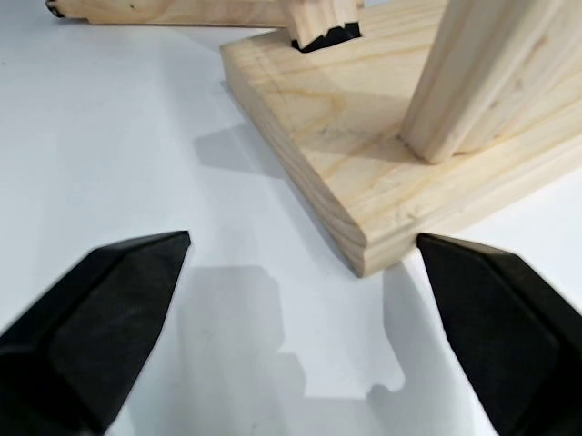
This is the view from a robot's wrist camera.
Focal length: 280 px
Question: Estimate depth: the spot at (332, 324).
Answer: 9.6 cm.

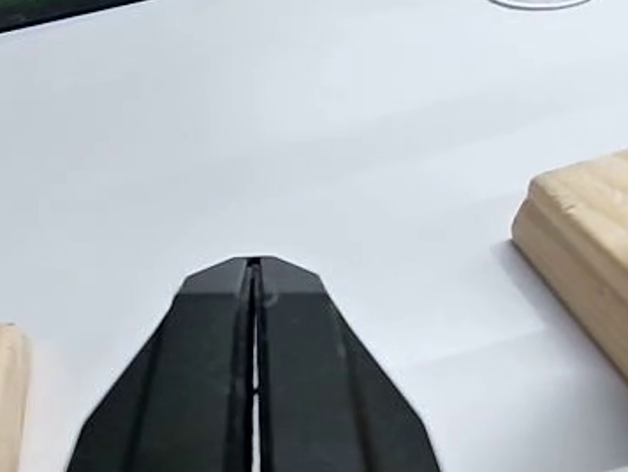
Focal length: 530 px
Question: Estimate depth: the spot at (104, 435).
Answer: 5.9 cm.

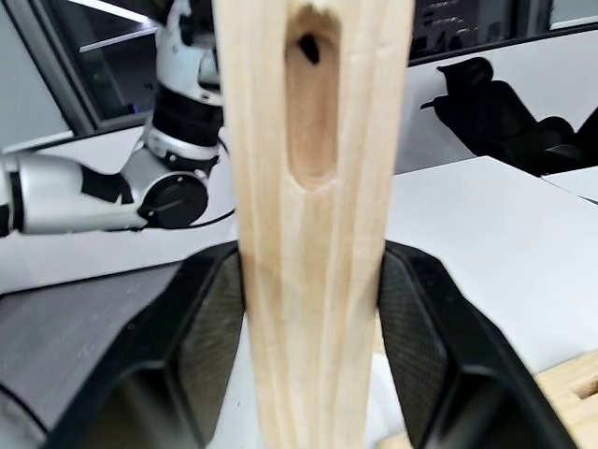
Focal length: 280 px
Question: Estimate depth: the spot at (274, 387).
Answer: 10.2 cm.

